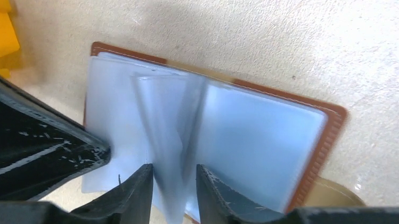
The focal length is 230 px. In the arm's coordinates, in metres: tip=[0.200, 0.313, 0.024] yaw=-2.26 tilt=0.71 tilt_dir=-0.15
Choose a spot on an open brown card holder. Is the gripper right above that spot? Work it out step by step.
Open brown card holder: pixel (261, 144)
Spot straight below the gripper: (175, 171)
Gap right in the image ≈ 0.050 m
Gap up in the image ≈ 0.021 m
Image right, in the arm's axes = (cos(yaw), sin(yaw)) = (cos(-2.26), sin(-2.26)) = (-0.636, -0.772)
Image up, in the arm's axes = (-sin(yaw), cos(yaw)) = (0.772, -0.636)
Move = gap right * image right + gap up * image up = 0.050 * (-0.636, -0.772) + 0.021 * (0.772, -0.636) = (-0.016, -0.052) m
Goal = tip + move = (0.200, 0.313) + (-0.016, -0.052) = (0.184, 0.261) m
Distance to move = sqrt((-0.016)^2 + (-0.052)^2) = 0.054 m
Lined up (within 0.02 m)? 0.054 >= 0.02, so no
